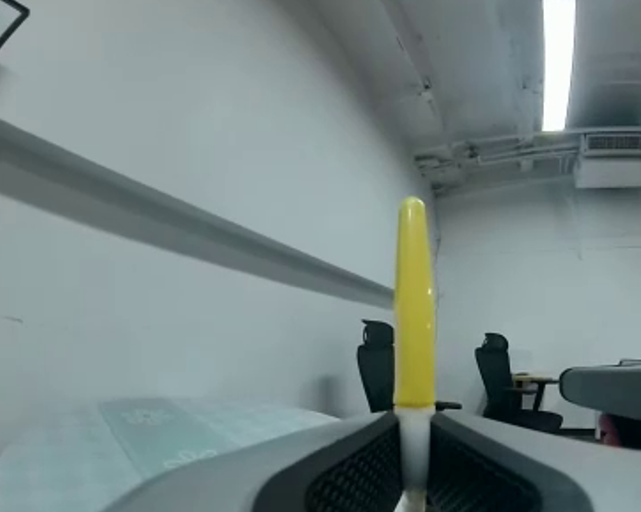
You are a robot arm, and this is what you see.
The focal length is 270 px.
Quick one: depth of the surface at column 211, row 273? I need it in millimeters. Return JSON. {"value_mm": 1296}
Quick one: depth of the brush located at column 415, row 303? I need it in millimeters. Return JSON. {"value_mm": 92}
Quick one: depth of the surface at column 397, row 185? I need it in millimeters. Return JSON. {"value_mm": 2549}
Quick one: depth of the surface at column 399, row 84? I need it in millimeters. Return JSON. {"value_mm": 2132}
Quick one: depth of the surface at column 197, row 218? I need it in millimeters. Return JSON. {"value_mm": 1222}
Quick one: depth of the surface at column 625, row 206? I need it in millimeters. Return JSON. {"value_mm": 1830}
